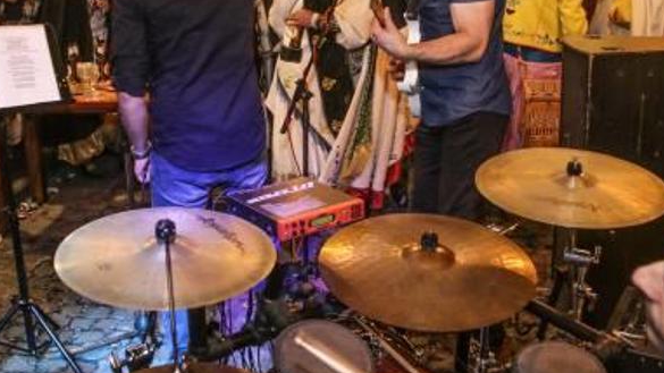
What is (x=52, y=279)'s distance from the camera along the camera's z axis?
4.72 metres

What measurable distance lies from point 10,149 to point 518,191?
4.79m

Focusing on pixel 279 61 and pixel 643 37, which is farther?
pixel 279 61

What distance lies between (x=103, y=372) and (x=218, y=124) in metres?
1.37

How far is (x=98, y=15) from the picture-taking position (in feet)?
20.6

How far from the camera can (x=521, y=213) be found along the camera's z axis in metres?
2.73

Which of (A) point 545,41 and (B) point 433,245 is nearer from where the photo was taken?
(B) point 433,245

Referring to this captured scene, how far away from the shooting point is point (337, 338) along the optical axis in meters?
2.29

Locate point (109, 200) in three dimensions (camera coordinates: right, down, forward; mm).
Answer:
(-1627, 99, 5889)

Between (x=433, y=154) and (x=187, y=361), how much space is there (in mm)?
1823

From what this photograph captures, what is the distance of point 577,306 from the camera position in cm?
316

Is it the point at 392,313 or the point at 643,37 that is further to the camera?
the point at 643,37

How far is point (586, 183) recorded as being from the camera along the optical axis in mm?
2917

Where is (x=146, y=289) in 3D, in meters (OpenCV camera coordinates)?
(-0.51, 0.29, 2.24)

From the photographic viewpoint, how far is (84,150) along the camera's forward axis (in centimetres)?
627

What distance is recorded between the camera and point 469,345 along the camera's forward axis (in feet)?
10.1

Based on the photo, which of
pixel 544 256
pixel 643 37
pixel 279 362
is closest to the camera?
pixel 279 362

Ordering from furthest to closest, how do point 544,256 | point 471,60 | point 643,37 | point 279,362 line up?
point 544,256 > point 643,37 > point 471,60 > point 279,362

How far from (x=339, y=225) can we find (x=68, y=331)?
70.3 inches

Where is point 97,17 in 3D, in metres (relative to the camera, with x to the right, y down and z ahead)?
(-1.85, -1.33, 6.28)

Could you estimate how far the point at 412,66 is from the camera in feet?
11.6

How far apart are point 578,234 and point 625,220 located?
1.22m

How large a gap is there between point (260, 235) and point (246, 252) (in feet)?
0.38
